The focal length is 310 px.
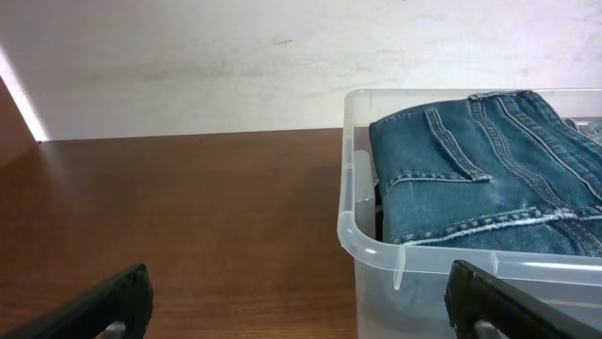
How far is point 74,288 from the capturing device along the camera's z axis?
1.011 ft

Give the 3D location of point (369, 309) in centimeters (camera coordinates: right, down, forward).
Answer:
(5.1, 10.4, 22.8)

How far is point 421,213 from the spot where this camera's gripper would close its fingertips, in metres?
0.148

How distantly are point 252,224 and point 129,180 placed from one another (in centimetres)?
24.7

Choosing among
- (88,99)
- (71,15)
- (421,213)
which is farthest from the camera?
(88,99)

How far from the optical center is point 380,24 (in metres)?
0.537

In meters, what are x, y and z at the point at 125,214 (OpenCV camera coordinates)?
(-0.239, 0.059, 0.411)

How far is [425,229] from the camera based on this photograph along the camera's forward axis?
20.5cm

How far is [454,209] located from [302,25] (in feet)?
1.471

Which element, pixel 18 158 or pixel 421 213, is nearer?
pixel 421 213

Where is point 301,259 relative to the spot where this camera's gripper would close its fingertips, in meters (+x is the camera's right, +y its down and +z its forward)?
(0.000, 0.061, 0.230)

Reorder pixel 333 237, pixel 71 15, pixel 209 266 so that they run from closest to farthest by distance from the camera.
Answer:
pixel 209 266 → pixel 333 237 → pixel 71 15

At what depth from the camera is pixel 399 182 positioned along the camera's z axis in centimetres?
24.4

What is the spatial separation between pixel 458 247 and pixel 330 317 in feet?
0.435

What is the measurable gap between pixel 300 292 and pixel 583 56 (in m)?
0.666

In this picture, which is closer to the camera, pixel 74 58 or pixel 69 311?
pixel 69 311

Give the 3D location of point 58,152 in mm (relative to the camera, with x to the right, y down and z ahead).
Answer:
(-481, -36, 598)

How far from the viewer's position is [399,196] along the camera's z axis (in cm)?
23.4

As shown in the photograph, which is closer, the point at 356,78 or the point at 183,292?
the point at 183,292

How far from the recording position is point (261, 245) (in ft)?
1.139

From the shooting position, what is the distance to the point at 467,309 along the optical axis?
8.5 cm

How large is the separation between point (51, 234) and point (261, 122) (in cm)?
38.5

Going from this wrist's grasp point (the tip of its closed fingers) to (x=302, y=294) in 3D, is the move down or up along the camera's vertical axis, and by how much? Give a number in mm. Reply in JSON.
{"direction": "down", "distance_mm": 83}

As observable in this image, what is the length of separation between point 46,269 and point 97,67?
0.416 metres

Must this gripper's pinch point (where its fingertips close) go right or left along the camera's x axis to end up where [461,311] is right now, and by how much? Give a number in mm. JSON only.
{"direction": "right", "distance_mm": 47}

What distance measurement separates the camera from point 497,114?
0.315m

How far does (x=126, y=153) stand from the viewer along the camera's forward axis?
575 mm
